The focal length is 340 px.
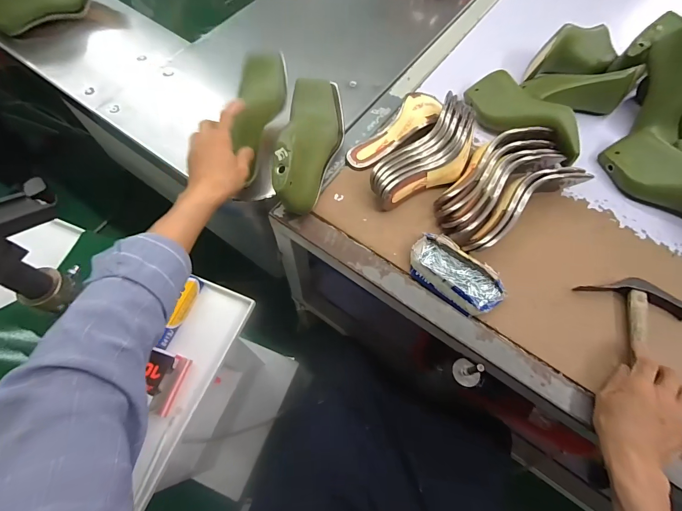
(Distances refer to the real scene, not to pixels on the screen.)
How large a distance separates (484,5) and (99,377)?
38.36 inches

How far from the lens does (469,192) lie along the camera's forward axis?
0.51m

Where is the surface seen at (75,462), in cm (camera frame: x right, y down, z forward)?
(-16.3, 12.7, 20.9)

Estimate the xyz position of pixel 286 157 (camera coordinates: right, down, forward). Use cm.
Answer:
(-7.5, -13.5, 46.6)

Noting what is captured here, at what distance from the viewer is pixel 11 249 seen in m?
0.39

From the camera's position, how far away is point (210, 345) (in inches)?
20.82

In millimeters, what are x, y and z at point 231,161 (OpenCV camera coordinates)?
(-144, -124, 444)

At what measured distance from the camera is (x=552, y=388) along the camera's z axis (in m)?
0.43

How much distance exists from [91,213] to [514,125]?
1526 mm

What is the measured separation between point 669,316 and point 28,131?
6.608 ft

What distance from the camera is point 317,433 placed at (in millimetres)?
644

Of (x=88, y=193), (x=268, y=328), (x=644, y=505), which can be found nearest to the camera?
(x=644, y=505)

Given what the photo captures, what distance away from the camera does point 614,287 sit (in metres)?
0.48

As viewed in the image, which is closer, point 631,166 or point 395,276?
point 395,276

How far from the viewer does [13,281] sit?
40.1 cm

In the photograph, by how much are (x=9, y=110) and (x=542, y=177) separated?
1.83 m

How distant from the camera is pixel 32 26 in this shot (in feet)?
2.26

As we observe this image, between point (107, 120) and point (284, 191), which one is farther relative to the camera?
point (107, 120)

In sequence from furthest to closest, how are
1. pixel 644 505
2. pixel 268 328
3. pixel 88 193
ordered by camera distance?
pixel 88 193
pixel 268 328
pixel 644 505

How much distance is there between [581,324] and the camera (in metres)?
0.48

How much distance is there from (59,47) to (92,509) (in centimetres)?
89.8

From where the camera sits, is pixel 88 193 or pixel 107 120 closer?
pixel 107 120
